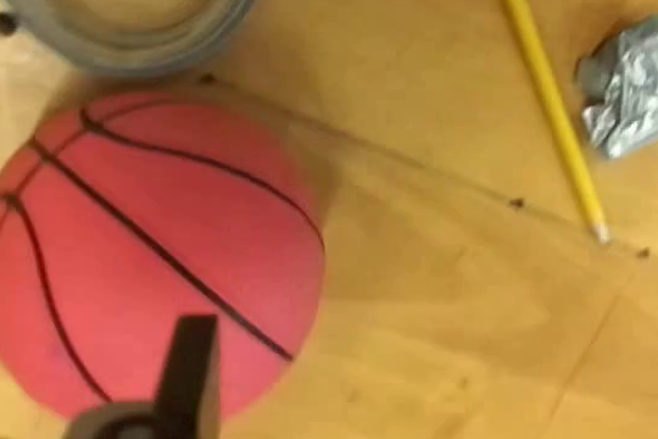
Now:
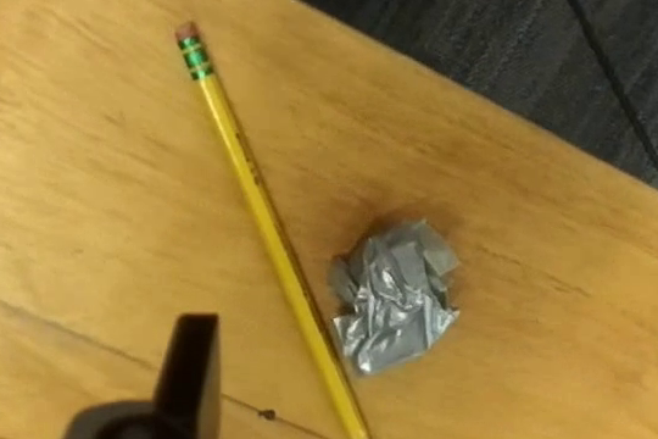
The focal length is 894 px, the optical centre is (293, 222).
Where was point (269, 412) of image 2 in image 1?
[519, 201]
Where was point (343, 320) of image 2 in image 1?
[593, 110]
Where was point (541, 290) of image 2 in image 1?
out of view
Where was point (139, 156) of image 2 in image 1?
out of view
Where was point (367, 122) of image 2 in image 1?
out of view
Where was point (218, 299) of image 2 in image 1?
[479, 101]
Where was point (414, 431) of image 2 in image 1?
[643, 214]
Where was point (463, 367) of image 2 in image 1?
out of view
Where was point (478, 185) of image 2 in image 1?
out of view
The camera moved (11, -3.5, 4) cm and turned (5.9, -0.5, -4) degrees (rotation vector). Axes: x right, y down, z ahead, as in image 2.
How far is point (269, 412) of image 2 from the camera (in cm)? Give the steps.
Same point in image 1: (519, 201)
Lens distortion: small
Corrected for the turn = (519, 201) rotated by (-5.9, 0.5, 4) degrees = (526, 309)
Parallax in x = 526 - 269 = 257 px
Pixels from centre = 526 - 293 = 233 px
Depth = (focal length × move right - pixels from centre × move ahead) / parallax = (894 × 11 - 233 × 4) / 257 = (9834 - 932) / 257 = 8902 / 257 = 34.6 cm
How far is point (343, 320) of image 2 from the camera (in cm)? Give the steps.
Same point in image 1: (593, 110)
Lens distortion: small
Corrected for the turn = (593, 110) rotated by (-5.9, 0.5, 4) degrees = (604, 224)
Parallax in x = 604 - 343 = 261 px
Pixels from centre = 604 - 293 = 311 px
Depth = (focal length × move right - pixels from centre × move ahead) / parallax = (894 × 11 - 311 × 4) / 261 = (9834 - 1244) / 261 = 8590 / 261 = 32.9 cm
